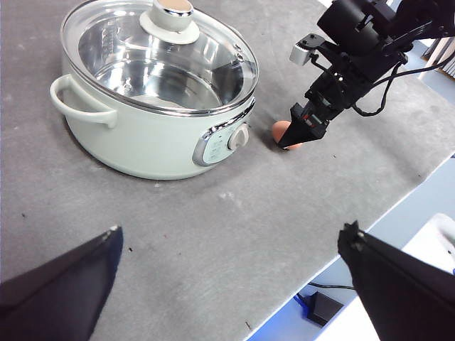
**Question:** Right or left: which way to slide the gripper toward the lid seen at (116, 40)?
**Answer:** left

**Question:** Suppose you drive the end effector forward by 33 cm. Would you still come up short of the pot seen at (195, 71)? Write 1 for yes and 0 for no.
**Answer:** 1

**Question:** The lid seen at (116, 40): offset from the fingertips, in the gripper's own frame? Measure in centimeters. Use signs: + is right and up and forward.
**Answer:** (-15.6, +8.3, +35.4)

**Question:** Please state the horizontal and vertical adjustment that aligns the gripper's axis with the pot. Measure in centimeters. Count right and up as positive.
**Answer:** (-5.9, +4.1)

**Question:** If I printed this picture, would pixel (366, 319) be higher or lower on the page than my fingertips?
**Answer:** lower

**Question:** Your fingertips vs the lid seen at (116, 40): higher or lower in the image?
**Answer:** lower

